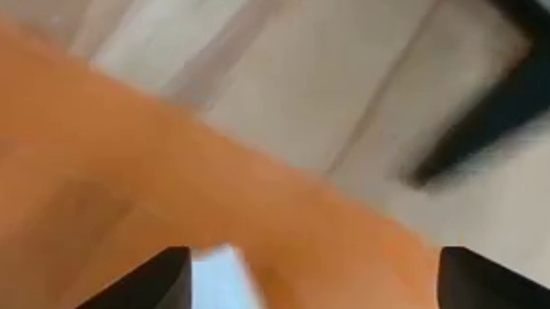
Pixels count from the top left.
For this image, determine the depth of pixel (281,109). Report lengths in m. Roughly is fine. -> Its depth is about 0.26 m.
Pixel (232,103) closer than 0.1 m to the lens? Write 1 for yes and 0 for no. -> 0
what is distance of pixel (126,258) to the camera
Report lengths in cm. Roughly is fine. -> Maybe 21 cm.
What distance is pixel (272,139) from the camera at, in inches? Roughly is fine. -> 10 in.
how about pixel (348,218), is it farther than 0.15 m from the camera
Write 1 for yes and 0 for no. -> 1
